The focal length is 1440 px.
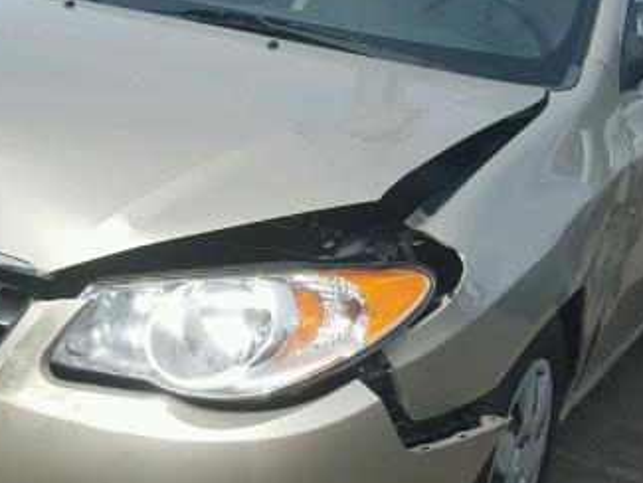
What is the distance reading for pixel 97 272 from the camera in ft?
8.15

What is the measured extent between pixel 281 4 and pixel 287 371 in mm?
1620

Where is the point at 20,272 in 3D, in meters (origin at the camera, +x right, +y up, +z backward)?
(-0.52, -0.05, -2.47)

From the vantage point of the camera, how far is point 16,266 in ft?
8.09

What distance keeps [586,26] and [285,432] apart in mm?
1638

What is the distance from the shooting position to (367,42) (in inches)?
142

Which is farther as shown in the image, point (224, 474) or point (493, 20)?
point (493, 20)

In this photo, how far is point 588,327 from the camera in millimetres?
3445

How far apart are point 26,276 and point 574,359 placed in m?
1.50

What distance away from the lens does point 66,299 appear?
2470 millimetres

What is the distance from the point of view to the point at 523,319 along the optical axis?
9.58ft

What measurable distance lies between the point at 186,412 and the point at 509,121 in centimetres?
111

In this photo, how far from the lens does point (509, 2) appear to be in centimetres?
372

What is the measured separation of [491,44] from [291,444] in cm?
154

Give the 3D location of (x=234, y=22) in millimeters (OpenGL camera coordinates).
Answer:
(-222, 559, -3668)

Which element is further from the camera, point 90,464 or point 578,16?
point 578,16

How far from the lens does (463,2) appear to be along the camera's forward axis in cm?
374

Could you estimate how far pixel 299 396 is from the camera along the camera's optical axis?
243 cm

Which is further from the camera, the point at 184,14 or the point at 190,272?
the point at 184,14

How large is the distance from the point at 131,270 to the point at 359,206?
1.47 ft

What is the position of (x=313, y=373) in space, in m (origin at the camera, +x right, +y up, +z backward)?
(-0.01, -0.22, -2.46)
